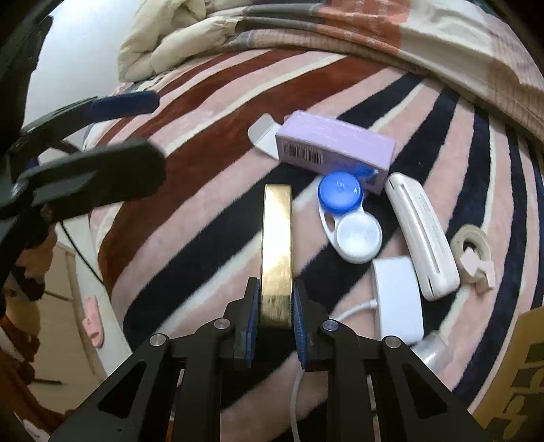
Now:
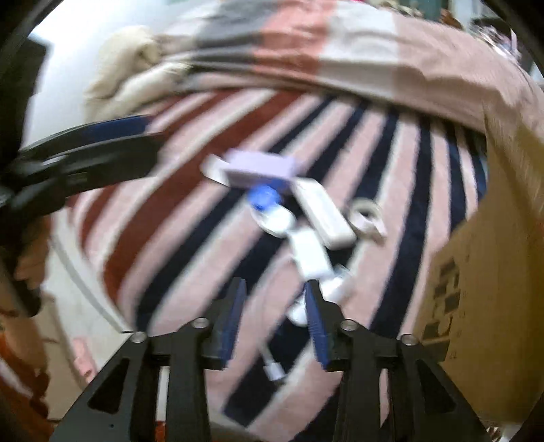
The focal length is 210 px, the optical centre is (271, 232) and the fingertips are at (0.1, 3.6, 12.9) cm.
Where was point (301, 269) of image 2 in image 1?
[380, 322]
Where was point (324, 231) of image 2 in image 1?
[431, 268]
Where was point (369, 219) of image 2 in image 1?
[477, 257]
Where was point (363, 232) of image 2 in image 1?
[470, 277]
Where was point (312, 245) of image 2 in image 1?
[403, 287]
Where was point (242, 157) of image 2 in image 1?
[311, 122]
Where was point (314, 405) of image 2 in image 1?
out of view
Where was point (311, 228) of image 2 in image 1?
[405, 257]
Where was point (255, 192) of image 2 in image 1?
[327, 180]
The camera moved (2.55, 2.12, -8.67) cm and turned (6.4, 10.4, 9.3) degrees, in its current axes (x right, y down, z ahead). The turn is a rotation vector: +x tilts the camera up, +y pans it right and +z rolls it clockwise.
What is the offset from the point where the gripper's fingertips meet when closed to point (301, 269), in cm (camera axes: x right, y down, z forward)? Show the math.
Same point in image 1: (380, 322)
Lens distortion: too large to triangulate
Estimated depth ≈ 18.2 cm
Right of the camera = (x − centre x) × depth ÷ focal length = (301 − 271) × 18.2 ÷ 210 = 2.6 cm
Down from the camera = (y − centre y) × depth ÷ focal length = (269 − 232) × 18.2 ÷ 210 = 3.2 cm
Offset = (right, down, depth) − fingertips = (2.6, 3.2, 18.2) − (0.1, 3.6, 12.9) = (2.5, -0.4, 5.3) cm
Would the fingertips close on that exact spot? no
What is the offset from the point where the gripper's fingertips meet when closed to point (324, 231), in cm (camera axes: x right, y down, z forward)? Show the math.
Same point in image 1: (431, 268)
Lens distortion: too large to triangulate
Estimated depth ≈ 19.1 cm
Right of the camera = (x − centre x) × depth ÷ focal length = (324 − 271) × 19.1 ÷ 210 = 4.8 cm
Down from the camera = (y − centre y) × depth ÷ focal length = (231 − 232) × 19.1 ÷ 210 = -0.1 cm
Offset = (right, down, depth) − fingertips = (4.8, -0.1, 19.1) − (0.1, 3.6, 12.9) = (4.7, -3.7, 6.2) cm
Would the fingertips close on that exact spot? no
